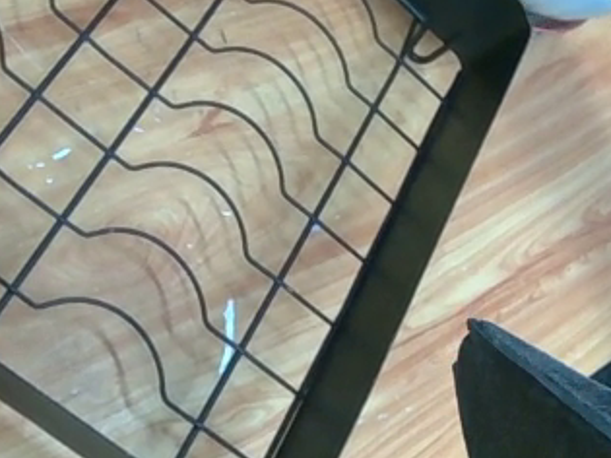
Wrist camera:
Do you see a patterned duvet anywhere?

nope

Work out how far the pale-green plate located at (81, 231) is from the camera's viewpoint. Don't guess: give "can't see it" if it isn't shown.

can't see it

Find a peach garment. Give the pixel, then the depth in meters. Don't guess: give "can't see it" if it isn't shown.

can't see it

